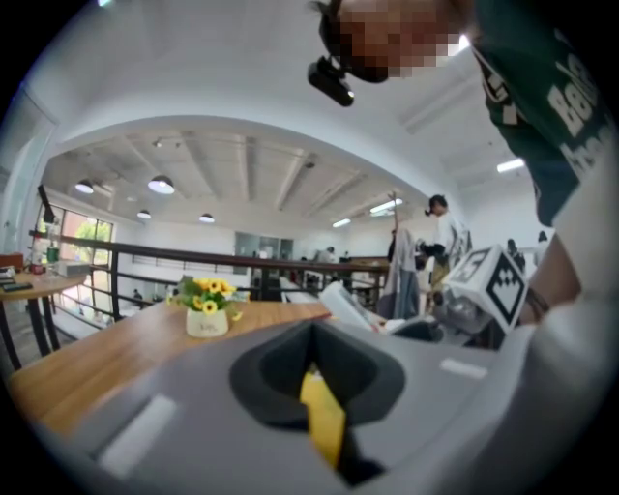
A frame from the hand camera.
**Question:** delta depth point (221, 205) vs point (309, 136)?
**Answer:** 4.28 meters.

**Question:** Please tell me the depth of point (262, 176) as seen from the camera.
**Answer:** It's roughly 4.48 meters from the lens.

**Question:** Which has the larger depth value, point (387, 240) or point (365, 137)?
**Answer:** Point (387, 240) is farther.

**Question:** Between point (262, 176) and point (387, 240), what's the distance?
**Answer:** ~5.08 meters

